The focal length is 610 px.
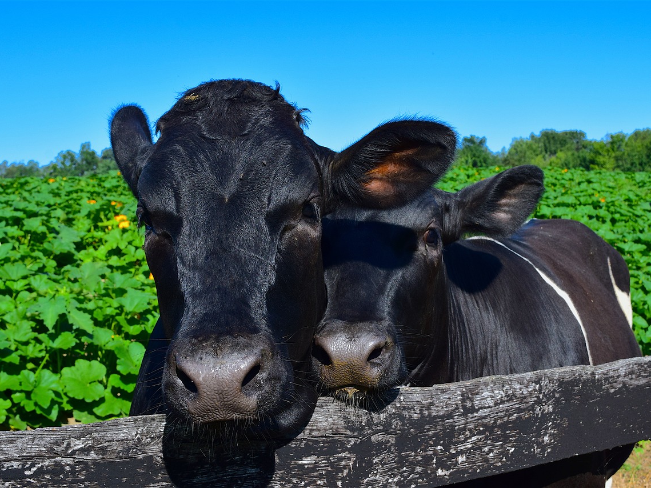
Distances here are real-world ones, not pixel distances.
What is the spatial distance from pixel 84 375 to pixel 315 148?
3.21m

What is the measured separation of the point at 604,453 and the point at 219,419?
2513 mm

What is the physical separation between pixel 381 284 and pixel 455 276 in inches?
41.8

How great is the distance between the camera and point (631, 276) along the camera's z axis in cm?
883

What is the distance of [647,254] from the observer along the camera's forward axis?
33.5ft

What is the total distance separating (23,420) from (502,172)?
420 centimetres

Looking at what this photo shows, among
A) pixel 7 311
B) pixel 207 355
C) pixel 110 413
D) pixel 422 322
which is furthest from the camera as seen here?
pixel 7 311

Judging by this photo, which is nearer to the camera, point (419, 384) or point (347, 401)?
point (347, 401)

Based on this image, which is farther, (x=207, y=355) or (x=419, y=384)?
(x=419, y=384)

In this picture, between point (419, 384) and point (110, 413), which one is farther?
point (110, 413)

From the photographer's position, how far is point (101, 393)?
15.6 ft

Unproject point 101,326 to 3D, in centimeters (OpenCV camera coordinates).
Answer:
(-216, 80, 595)

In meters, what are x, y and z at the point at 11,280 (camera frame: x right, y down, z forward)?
(-3.40, 0.40, 6.69)

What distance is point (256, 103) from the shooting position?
2481 millimetres

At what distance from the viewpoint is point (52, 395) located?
4.63m

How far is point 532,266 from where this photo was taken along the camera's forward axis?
13.9ft

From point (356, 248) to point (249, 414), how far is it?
120 centimetres

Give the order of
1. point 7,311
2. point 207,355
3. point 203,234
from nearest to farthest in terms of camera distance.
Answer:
1. point 207,355
2. point 203,234
3. point 7,311

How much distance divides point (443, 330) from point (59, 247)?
7160 mm

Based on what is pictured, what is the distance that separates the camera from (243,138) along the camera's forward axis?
2236mm

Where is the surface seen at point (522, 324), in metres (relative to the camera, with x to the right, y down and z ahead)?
(1.15, 0.47, 3.57)

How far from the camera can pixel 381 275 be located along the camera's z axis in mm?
2658

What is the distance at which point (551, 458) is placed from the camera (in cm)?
213
